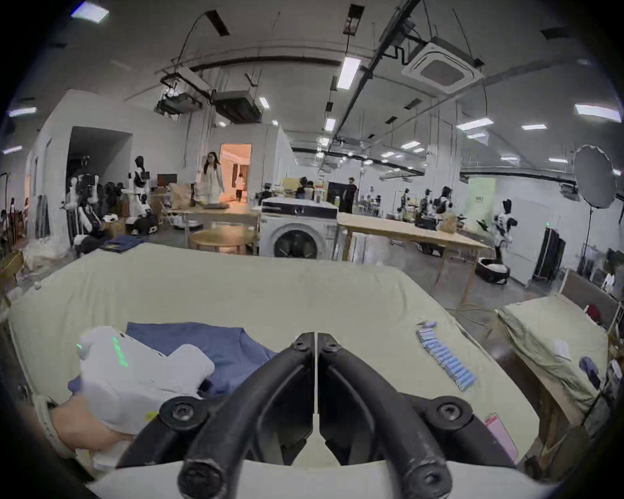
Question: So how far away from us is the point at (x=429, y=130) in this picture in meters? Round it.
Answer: 5.4 metres

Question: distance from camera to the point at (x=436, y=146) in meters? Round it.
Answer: 4.8 metres

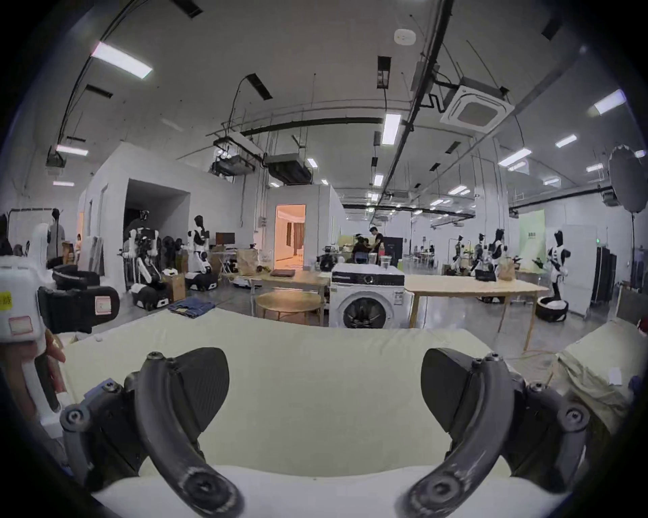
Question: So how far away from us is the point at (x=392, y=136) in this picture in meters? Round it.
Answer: 3.4 metres

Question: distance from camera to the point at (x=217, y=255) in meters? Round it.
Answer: 4.4 metres

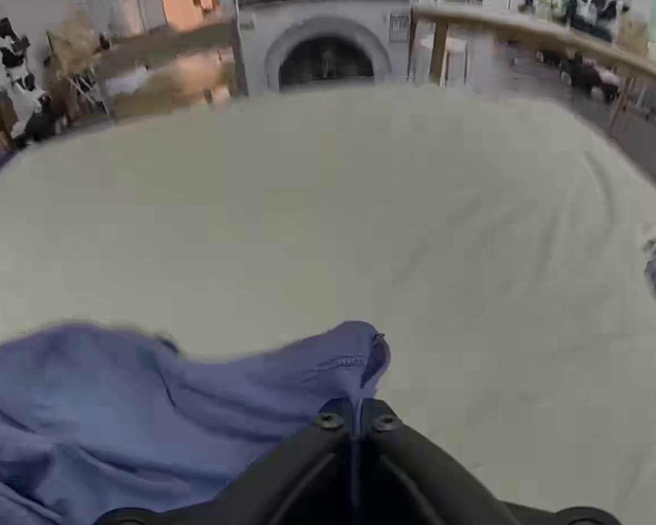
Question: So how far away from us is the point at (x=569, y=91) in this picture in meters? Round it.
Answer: 2.7 metres

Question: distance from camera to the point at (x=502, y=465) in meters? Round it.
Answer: 0.2 metres

